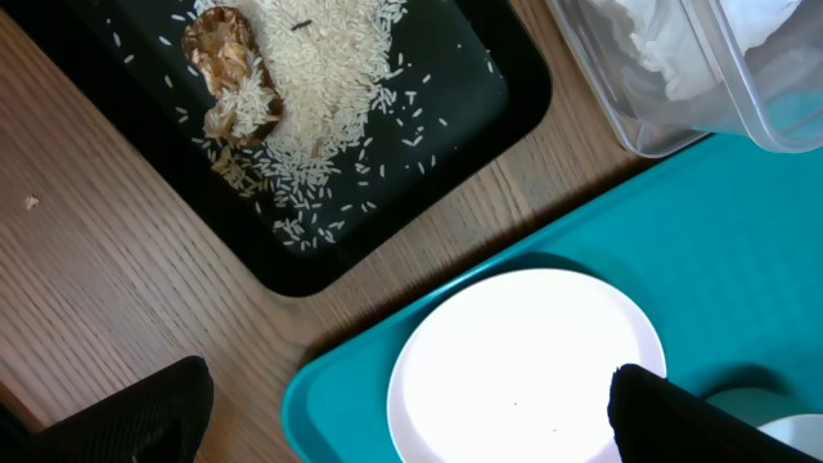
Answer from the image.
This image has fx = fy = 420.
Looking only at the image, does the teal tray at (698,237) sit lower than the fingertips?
No
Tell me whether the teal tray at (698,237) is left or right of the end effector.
Right
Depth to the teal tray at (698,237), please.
276 millimetres
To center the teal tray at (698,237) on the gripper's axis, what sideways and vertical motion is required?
191 millimetres to the right, then 52 millimetres down
